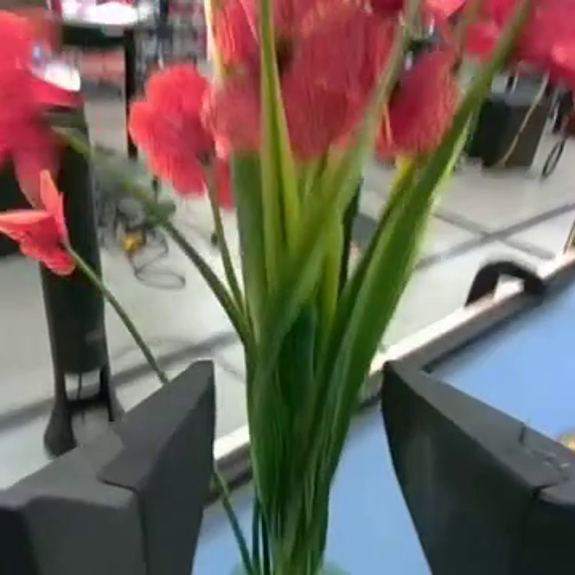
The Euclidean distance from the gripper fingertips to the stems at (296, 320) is 13 millimetres.
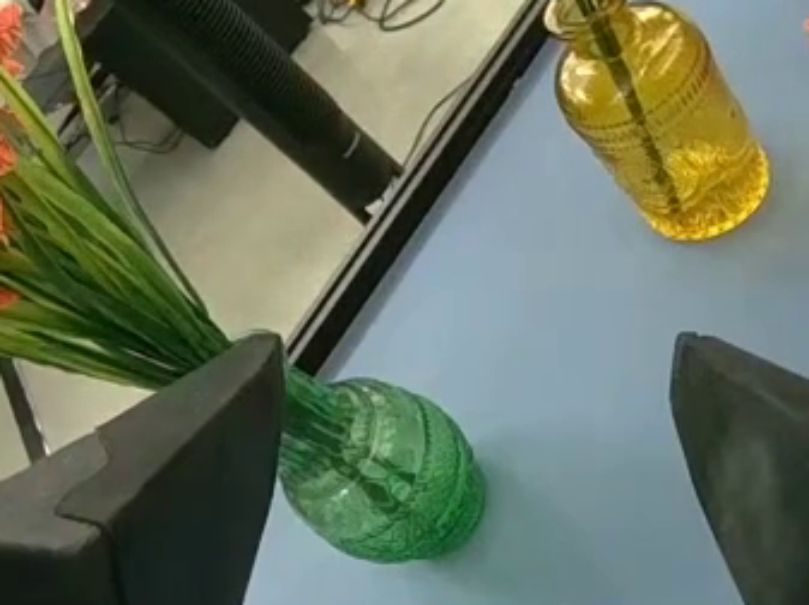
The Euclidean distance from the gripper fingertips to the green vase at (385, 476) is 212 millimetres.
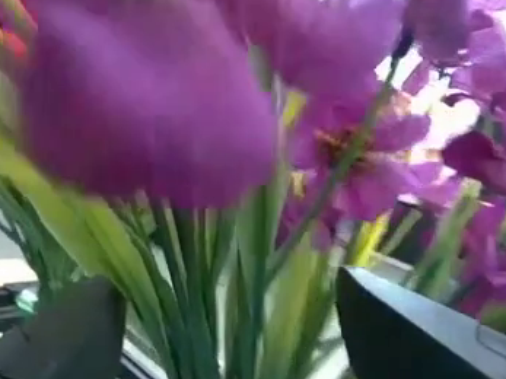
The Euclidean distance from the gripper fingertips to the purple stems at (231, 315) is 6 millimetres.
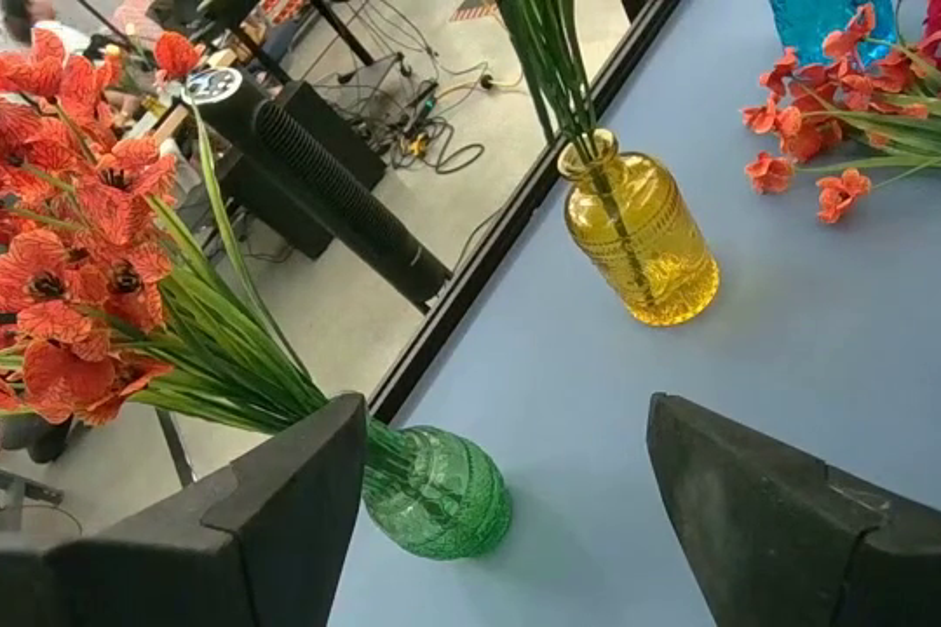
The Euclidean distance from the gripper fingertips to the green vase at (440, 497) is 212 millimetres.
